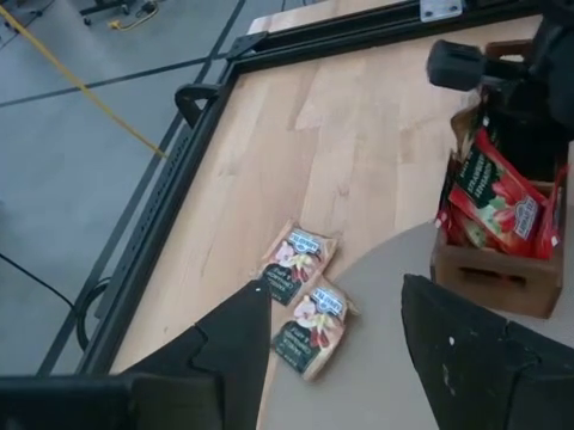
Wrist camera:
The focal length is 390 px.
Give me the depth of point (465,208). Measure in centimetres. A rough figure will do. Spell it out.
Twenty-five centimetres
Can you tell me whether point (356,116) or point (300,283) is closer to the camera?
Point (300,283)
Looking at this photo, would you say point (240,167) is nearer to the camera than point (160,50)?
Yes
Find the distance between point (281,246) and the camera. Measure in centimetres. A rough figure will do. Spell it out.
Thirty-eight centimetres
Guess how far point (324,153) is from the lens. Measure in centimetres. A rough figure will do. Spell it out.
Forty-four centimetres
